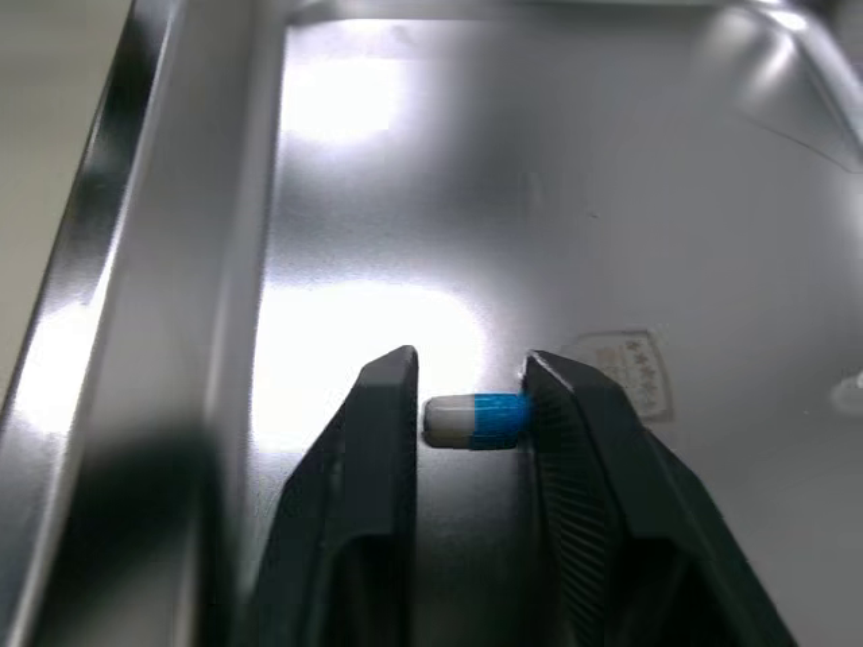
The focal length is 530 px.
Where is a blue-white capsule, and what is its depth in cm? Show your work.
Position in the image: (472, 419)
Endpoints: (424, 421), (529, 421)
Span in the image = 529 - 424 = 105 px
True span ≈ 1.9 cm
Distance from the camera = focal length × true span / span in the image = 530 × 1.9 / 105 = 9.6 cm
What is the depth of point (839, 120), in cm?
14.7
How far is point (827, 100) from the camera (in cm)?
15.1
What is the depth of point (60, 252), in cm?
8.4
